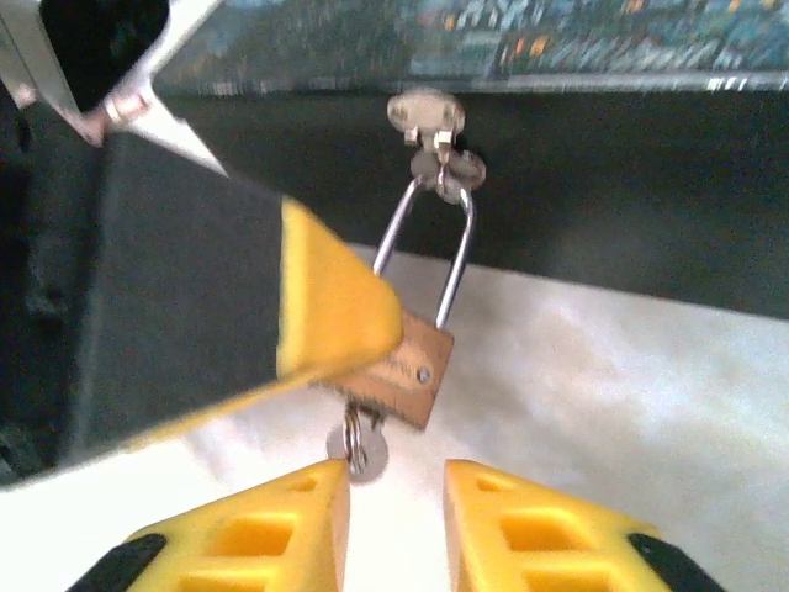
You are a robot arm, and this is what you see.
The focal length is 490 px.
In the gripper's frame, the padlock sits relative to its pointing line, up or down, at 4 mm up.
Ignoring sideways offset, the padlock is ahead of the fingertips along the gripper's pointing direction by 25 mm.
